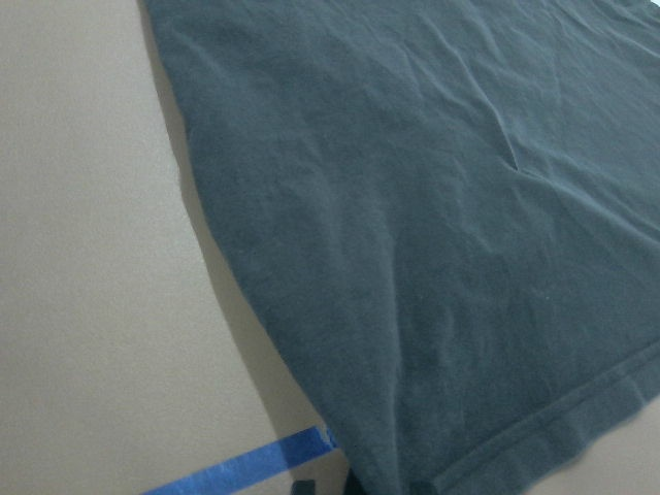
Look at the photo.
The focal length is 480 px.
Seen from the camera, which is farther off, the point at x=90, y=476 or the point at x=564, y=382?
=> point at x=564, y=382
What's the depth to the point at x=493, y=267? In inches, please. Just the number.
=> 9.3
Assess if the point at x=448, y=361 is at a larger distance from the camera than the point at x=35, y=431. Reply YES or NO.
=> YES
Is the camera closer to the point at x=216, y=327 than to the point at x=629, y=351? Reply YES or NO.
=> YES
What's the length of the vector from the point at x=564, y=382 to the point at x=90, y=476? In inches, please. Just the number.
=> 7.5
